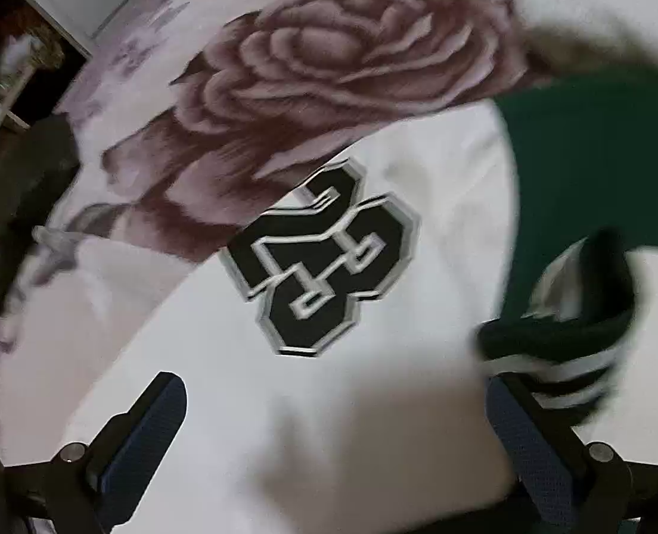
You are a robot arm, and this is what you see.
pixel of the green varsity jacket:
x=612, y=156
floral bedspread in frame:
true
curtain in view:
false
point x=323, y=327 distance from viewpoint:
21.5 cm
